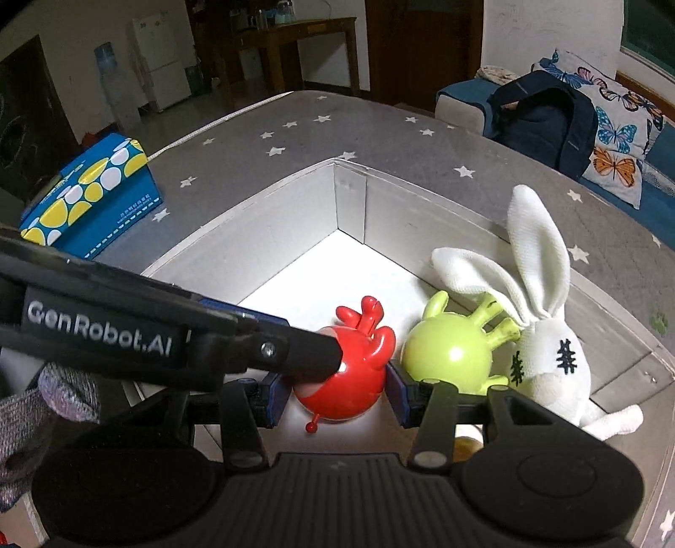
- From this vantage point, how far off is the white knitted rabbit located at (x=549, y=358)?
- 0.127 m
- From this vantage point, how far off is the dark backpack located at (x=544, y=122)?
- 0.779 m
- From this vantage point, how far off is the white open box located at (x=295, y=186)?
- 0.205 m
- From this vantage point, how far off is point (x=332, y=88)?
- 2.261 m
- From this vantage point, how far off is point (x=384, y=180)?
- 0.193 m
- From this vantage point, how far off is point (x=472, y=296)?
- 0.170 m
